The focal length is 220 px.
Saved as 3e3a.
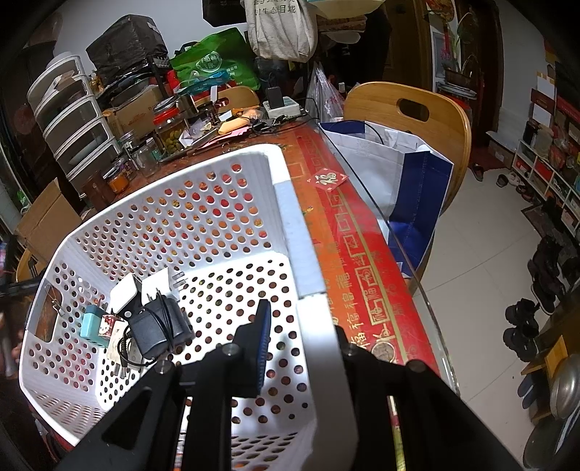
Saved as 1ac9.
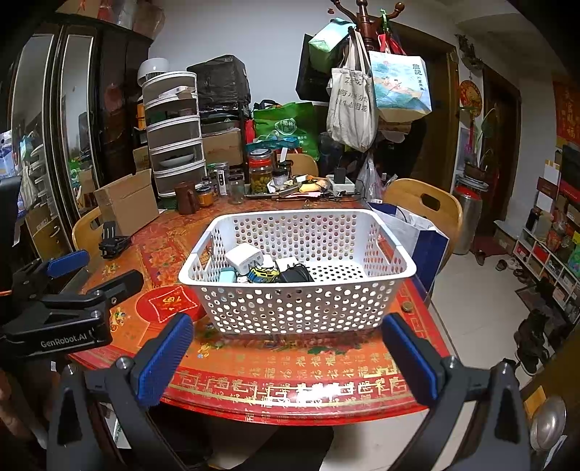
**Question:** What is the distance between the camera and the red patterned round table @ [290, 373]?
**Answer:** approx. 279 mm

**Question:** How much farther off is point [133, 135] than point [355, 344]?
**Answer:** approx. 798 mm

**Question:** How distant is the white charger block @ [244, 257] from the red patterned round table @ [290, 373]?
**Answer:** approx. 218 mm

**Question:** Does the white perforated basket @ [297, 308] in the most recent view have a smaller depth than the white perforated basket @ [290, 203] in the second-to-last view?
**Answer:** no

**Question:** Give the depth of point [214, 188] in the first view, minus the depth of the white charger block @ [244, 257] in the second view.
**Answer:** -210 mm

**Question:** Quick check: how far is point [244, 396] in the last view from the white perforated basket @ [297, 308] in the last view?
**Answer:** approx. 145 mm

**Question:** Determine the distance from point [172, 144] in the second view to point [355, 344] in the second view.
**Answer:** approx. 911 mm

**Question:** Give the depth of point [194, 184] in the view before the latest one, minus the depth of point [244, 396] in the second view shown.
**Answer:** -63 mm

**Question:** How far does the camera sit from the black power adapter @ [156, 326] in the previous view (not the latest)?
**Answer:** approx. 172 mm

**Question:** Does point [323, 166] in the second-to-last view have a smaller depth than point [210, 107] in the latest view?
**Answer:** yes

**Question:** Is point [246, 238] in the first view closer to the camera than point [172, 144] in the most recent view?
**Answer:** yes

